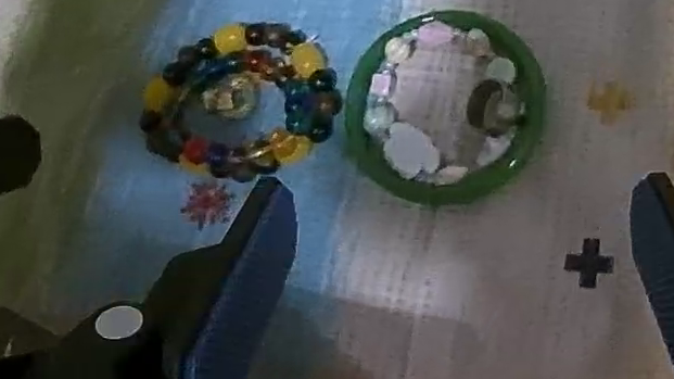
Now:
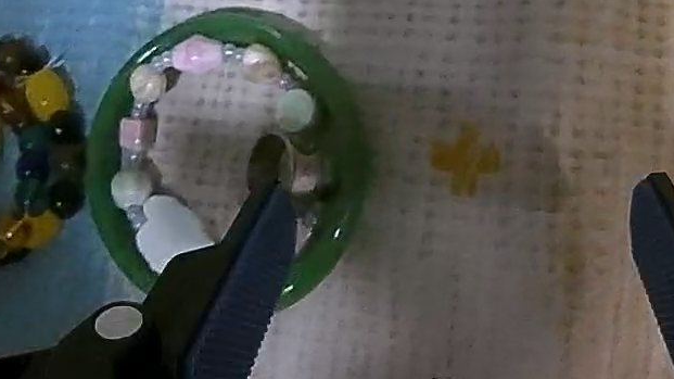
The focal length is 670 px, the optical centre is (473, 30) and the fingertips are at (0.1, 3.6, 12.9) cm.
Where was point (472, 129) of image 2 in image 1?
[613, 84]
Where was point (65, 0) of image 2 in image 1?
[319, 0]
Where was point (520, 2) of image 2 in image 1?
[643, 10]
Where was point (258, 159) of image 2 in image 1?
[472, 101]
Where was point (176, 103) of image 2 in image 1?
[411, 68]
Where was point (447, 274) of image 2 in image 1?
[596, 172]
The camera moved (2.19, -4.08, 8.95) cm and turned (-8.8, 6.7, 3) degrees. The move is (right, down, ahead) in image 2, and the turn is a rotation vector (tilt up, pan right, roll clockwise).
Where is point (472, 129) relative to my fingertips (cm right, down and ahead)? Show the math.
Same point in image 1: (613, 84)
Lens distortion: small
Without the rotation = (613, 84) rotated by (8.8, -6.7, -3) degrees = (533, -24)
Disparity in y = -24 - 129 = -153 px
Pixels from centre = -24 - 30 = -54 px
Depth = (focal length * move down - pixels from centre * move ahead) / disparity = (670 * (-4.08) - (-54) * 8.95) / (-153) = (-2733.6 - (-483.3)) / (-153) = -2250.3 / (-153) = 14.7 cm
Right of the camera = (x - centre x) * depth / focal length = (472 - 473) * 14.7 / 670 = 0.0 cm
Down from the camera = (y - centre y) * depth / focal length = (129 - 30) * 14.7 / 670 = 2.2 cm
Offset = (right, down, depth) - fingertips = (0.0, 2.2, 14.7) - (0.1, 3.6, 12.9) = (-0.1, -1.4, 1.8) cm
Between the fingers? no
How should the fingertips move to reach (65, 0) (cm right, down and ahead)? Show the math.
Same point in image 1: (319, 0)
Lens distortion: too large to triangulate
Depth by eye ≈ 16.7 cm
Right of the camera ≈ -11.8 cm
Down from the camera ≈ -0.8 cm
Offset = (right, down, depth) - fingertips = (-11.8, -0.8, 16.7) - (0.1, 3.6, 12.9) = (-11.9, -4.4, 3.8) cm
Between the fingers? no
